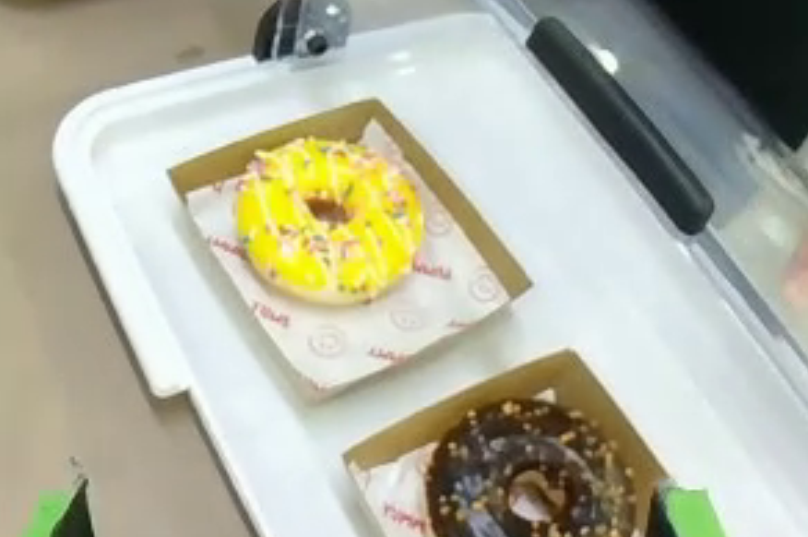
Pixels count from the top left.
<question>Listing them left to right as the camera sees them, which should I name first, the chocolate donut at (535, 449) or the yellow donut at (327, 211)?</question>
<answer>the yellow donut</answer>
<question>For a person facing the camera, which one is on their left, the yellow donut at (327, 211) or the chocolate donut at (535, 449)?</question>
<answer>the chocolate donut</answer>
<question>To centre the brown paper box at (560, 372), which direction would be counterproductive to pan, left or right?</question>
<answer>left</answer>
